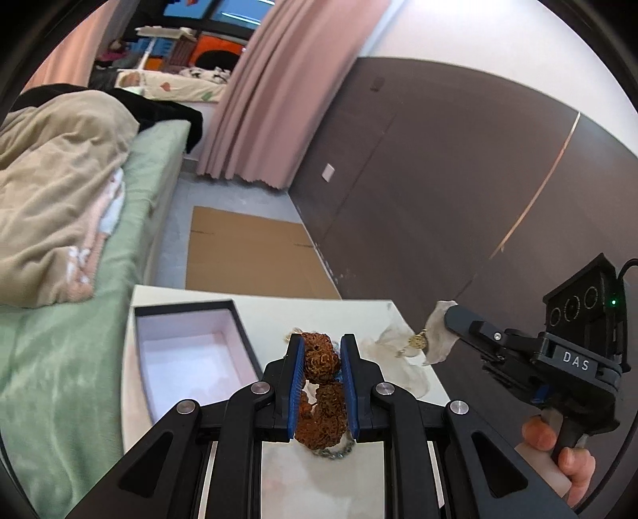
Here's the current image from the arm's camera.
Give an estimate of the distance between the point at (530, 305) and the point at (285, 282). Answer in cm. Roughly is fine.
92 cm.
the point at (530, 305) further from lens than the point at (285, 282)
No.
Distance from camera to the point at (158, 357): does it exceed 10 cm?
Yes.
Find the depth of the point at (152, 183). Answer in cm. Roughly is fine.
43 cm.
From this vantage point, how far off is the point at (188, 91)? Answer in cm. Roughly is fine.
100 cm.
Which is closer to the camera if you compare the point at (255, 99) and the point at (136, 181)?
The point at (136, 181).
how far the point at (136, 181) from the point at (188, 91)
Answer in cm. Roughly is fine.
116 cm.
